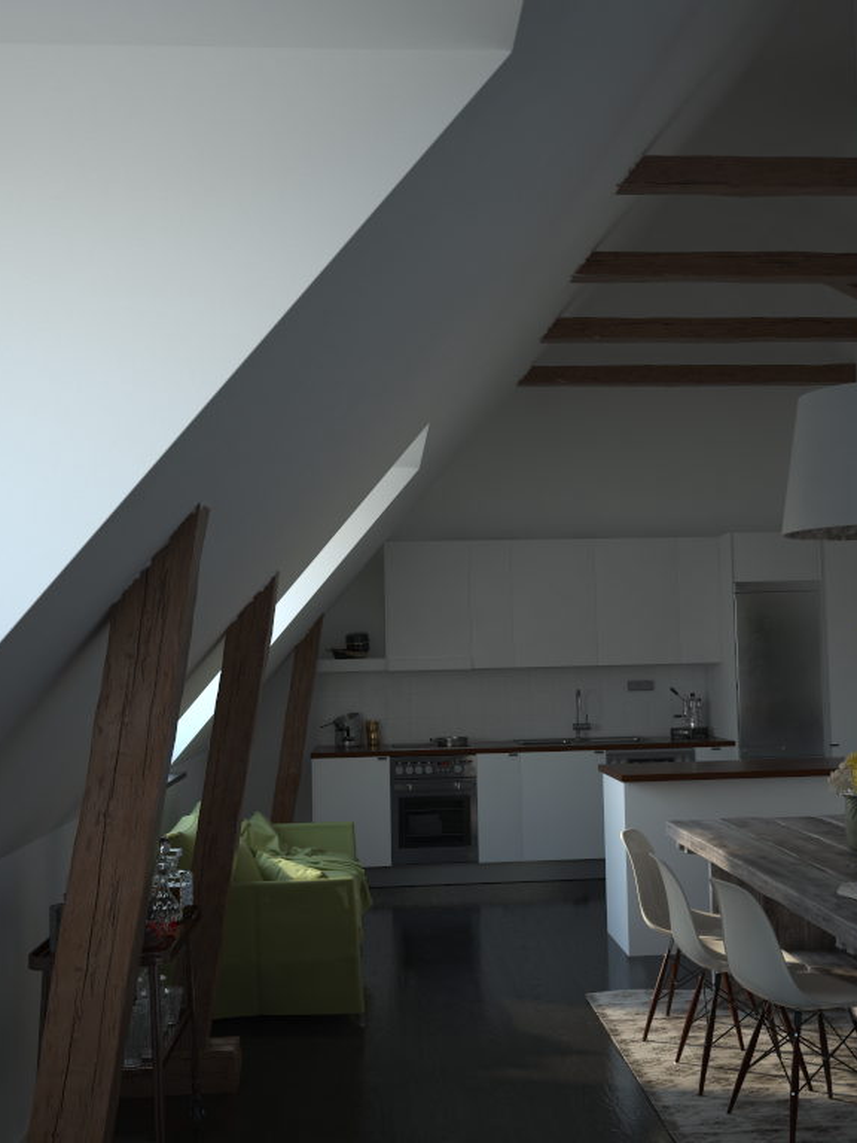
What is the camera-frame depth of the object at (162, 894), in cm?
400.6
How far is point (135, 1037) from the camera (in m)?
3.675
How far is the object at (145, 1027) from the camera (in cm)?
381.3
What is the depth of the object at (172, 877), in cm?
429.9
